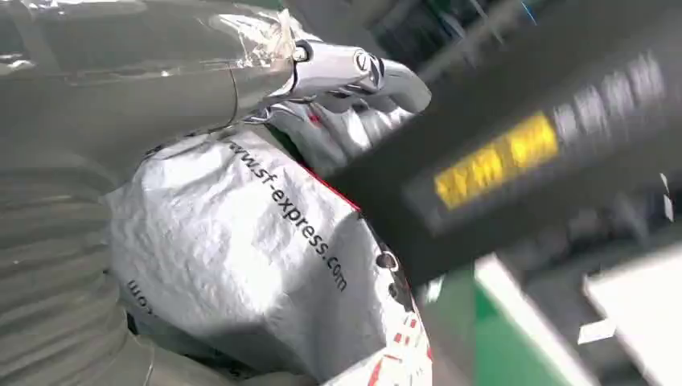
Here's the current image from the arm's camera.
Operator: What's the length of the vector from the spot at [648, 23] to the spot at [429, 215]? (in cm) Leave out the unit.
Robot: 18.6
Operator: Tell me the distance between the camera and the spot at [601, 132]. (in cm) Leave out the unit.
Robot: 23.0
Operator: Estimate the camera's range to the spot at [362, 123]. (in cm) Leave out the unit.
Robot: 39.8
Operator: How far off is the spot at [439, 358] from whoever took this picture? (in cm) Leave out the unit.
Robot: 37.2
Operator: distance from camera to the spot at [585, 151]? (in cm) Leave out the unit.
Robot: 23.8
Operator: Which is the closer of the two, the spot at [482, 81] or the spot at [429, 215]?
Robot: spot at [482, 81]
Operator: Say the depth of the spot at [648, 23]. (in cm) Leave out the unit.
Robot: 19.8
Operator: Not the pixel distance, the real one: how far is the spot at [439, 358] from the spot at [601, 132]? (in cm) Leave out the unit.
Robot: 27.2
